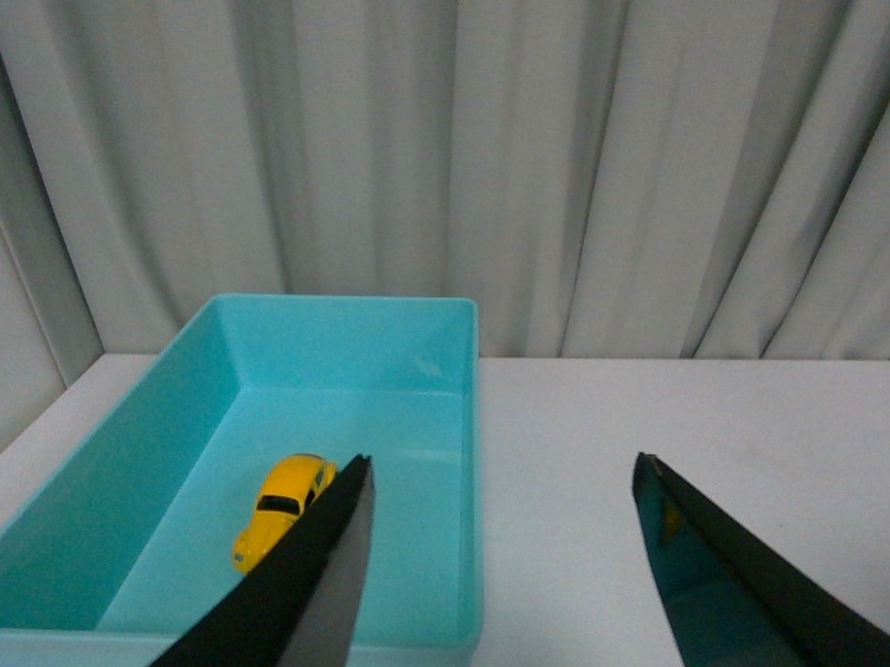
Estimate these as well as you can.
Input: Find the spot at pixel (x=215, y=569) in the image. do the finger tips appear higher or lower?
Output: Higher
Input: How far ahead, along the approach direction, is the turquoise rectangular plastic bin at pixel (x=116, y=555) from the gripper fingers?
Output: 6.3 in
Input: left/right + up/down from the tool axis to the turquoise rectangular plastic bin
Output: Left by 8.6 in; down by 8.9 in
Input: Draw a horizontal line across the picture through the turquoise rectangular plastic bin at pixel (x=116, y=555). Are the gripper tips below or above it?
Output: Above
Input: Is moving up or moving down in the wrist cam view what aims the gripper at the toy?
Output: Down
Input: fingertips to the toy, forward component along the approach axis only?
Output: 8.4 in
